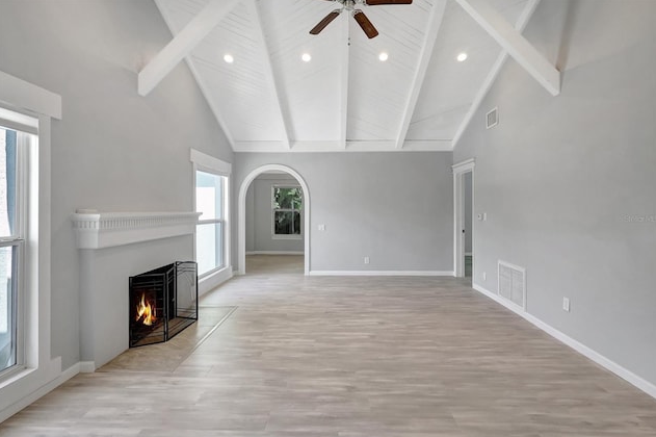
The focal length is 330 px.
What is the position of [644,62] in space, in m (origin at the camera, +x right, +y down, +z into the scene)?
(2.37, -1.17, 2.45)

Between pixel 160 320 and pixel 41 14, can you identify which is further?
pixel 160 320

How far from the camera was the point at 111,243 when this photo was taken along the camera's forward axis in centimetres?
276

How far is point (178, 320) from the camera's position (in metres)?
3.90

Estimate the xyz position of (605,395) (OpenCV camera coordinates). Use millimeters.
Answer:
(2009, 1283, 2359)

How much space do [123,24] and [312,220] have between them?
427cm

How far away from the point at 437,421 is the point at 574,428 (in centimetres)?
83

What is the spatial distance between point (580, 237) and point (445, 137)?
3.64 meters

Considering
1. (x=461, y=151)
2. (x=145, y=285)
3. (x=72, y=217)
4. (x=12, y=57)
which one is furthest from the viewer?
(x=461, y=151)

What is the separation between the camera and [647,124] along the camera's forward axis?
242 cm

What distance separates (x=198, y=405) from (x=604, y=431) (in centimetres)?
259

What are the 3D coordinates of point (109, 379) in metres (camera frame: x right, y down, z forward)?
(-1.72, 1.26, 2.57)

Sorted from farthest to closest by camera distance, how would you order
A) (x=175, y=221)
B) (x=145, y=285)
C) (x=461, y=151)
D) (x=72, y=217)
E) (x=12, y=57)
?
1. (x=461, y=151)
2. (x=175, y=221)
3. (x=145, y=285)
4. (x=72, y=217)
5. (x=12, y=57)

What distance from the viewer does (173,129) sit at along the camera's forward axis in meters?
4.14

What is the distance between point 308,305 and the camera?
15.0ft

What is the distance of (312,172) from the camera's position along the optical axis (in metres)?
6.58

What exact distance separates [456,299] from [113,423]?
4332 millimetres

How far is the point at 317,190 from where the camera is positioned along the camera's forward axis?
6586 mm

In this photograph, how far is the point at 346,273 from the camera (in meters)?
6.57

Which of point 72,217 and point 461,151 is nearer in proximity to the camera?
point 72,217

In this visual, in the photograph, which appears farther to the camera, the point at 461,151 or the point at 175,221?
the point at 461,151

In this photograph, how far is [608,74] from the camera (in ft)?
9.04

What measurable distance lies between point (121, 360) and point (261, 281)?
328cm
